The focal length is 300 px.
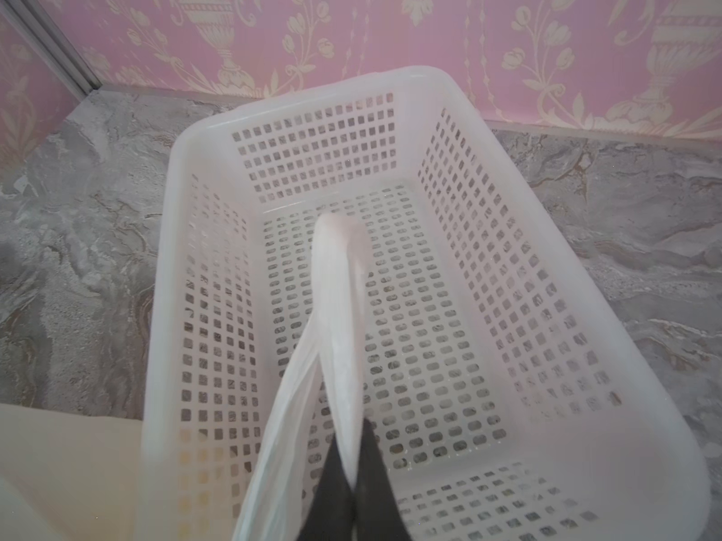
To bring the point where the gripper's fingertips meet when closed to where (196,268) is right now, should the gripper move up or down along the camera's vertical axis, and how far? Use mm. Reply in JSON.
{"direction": "up", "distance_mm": 50}

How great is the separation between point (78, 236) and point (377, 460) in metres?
0.470

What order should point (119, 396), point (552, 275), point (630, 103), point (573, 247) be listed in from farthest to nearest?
point (630, 103) > point (573, 247) > point (119, 396) > point (552, 275)

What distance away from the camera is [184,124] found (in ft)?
1.488

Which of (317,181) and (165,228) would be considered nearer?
(165,228)

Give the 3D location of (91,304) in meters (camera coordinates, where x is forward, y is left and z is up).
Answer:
(0.325, 0.295, -0.034)

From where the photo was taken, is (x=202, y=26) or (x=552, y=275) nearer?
(x=552, y=275)

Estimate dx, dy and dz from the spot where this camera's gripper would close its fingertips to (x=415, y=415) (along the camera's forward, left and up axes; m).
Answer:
(0.155, -0.047, -0.062)

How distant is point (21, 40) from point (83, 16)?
116 millimetres

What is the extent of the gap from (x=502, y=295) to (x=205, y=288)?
231 millimetres

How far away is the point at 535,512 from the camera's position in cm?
16.5

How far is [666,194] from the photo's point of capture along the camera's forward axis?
0.331 metres

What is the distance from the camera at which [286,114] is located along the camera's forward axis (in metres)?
0.298

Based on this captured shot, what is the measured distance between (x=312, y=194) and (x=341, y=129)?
0.257 ft

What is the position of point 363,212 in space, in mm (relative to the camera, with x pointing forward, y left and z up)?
(347, -2, 63)

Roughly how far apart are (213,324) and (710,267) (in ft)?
1.452

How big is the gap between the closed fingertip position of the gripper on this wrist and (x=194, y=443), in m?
0.134

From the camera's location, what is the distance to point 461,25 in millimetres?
343

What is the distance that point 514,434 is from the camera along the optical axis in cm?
23.8

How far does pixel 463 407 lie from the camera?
250 millimetres

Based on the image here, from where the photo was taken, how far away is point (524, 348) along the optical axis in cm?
22.8

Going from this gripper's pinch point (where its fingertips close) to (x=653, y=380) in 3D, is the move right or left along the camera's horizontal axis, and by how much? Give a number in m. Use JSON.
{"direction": "right", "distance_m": 0.149}

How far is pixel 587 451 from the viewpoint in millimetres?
183

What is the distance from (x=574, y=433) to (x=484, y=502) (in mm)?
69

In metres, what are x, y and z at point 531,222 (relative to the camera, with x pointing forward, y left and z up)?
(0.207, -0.115, 0.030)

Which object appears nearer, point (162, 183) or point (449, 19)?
point (449, 19)

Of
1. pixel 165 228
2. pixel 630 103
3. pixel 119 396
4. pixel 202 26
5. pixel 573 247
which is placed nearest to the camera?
pixel 165 228
